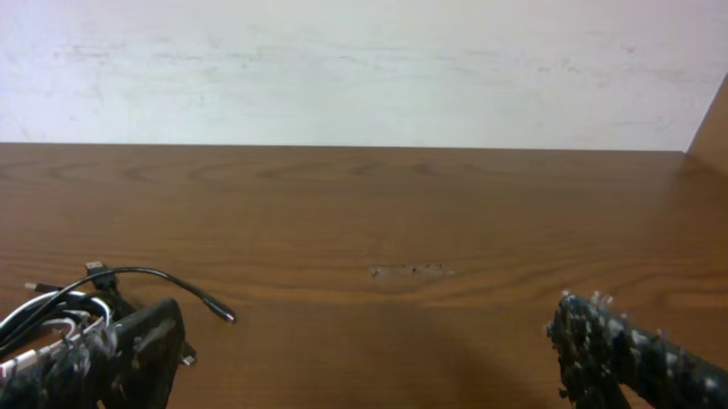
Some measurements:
the white wall at 364,68 camera range:
54 cm
distance between the spot at pixel 510,38 and the white wall at 364,68:
21 cm
the spot at pixel 311,144 camera range:
61 cm
more distant: the spot at pixel 676,81 or the spot at pixel 100,339:
the spot at pixel 676,81
estimated depth of the spot at pixel 666,25:
51 cm
the spot at pixel 166,97 camera distance:
57 cm
the spot at pixel 371,81 z distance from camera:
55 cm
the spot at pixel 510,38 camera distance:
52 cm
